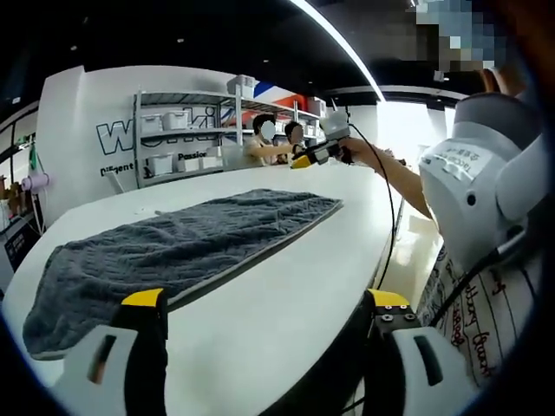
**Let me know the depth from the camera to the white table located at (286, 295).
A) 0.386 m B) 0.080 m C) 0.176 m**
C) 0.176 m

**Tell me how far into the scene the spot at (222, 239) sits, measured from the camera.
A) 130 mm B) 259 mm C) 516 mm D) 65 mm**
B) 259 mm

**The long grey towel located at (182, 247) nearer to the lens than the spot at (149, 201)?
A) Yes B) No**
A) Yes

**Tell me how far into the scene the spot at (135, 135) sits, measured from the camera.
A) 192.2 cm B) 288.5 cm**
A) 192.2 cm

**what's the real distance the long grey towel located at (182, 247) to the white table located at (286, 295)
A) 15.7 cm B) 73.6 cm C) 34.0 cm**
A) 15.7 cm

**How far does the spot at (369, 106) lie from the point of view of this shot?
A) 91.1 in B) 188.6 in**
B) 188.6 in

